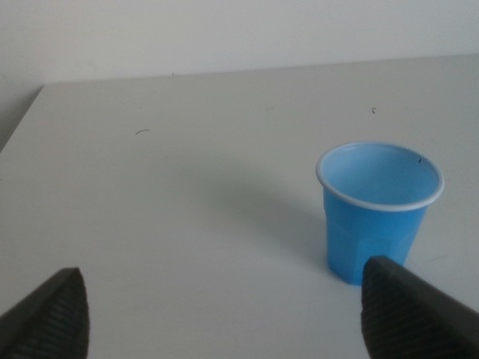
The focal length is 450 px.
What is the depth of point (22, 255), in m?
0.350
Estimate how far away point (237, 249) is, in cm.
34.2
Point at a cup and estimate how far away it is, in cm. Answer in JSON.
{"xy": [380, 179], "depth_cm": 31.6}
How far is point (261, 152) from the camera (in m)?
0.458
